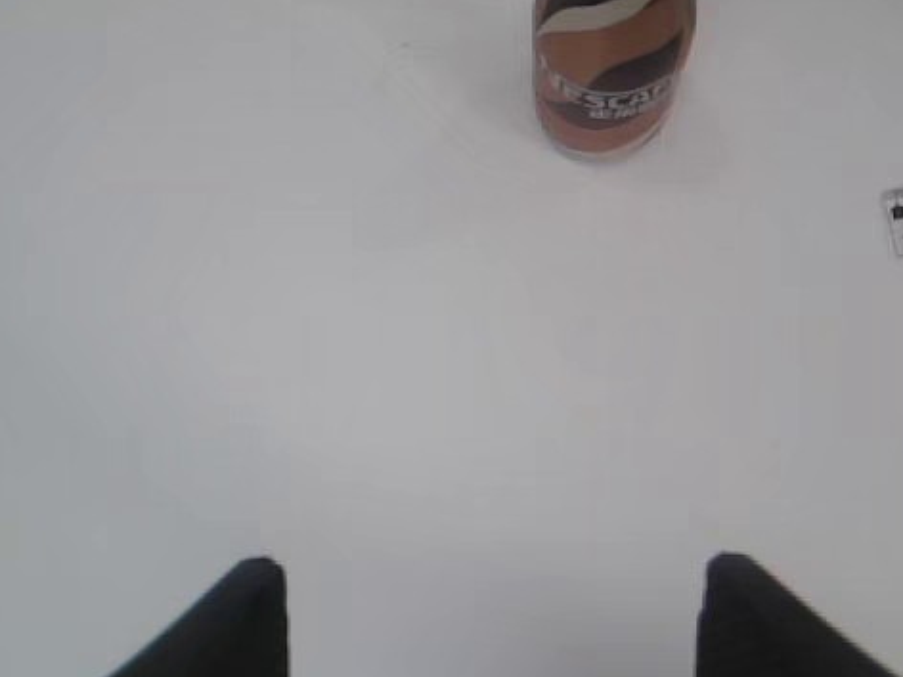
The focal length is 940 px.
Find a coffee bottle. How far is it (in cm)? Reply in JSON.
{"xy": [613, 6], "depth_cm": 29.4}
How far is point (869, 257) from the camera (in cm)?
38.9
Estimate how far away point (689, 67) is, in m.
0.41
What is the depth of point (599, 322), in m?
0.39
